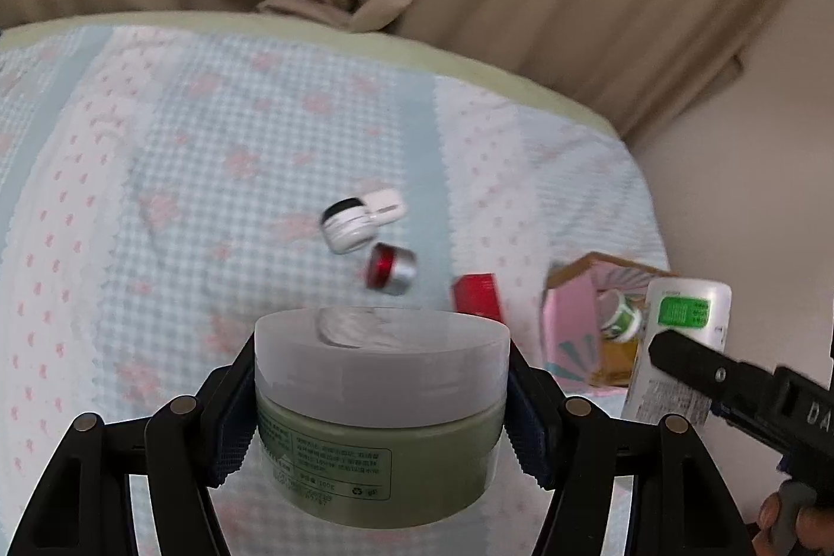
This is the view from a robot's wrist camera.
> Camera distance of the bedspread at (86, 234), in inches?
Around 12.3 in
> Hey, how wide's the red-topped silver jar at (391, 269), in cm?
Around 5.1 cm
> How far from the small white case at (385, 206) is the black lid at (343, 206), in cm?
Around 7.1 cm
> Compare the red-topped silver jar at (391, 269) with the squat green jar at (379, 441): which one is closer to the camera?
The squat green jar
